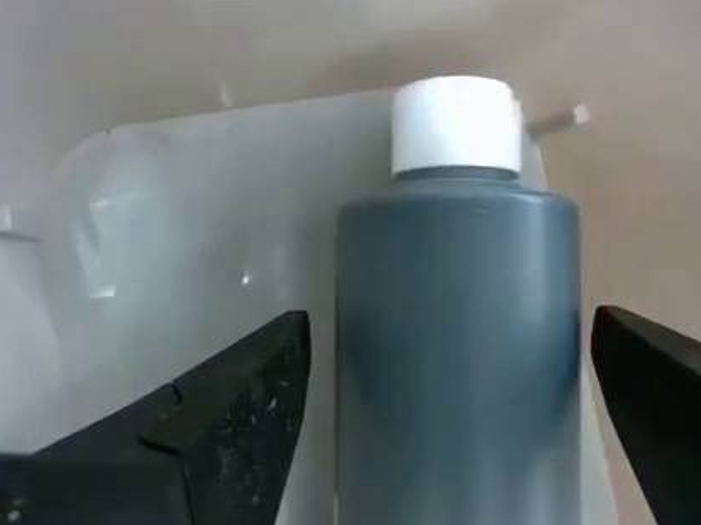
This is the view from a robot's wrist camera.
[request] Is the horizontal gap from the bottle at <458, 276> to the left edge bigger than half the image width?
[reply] yes
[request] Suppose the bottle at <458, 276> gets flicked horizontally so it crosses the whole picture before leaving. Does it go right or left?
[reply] left
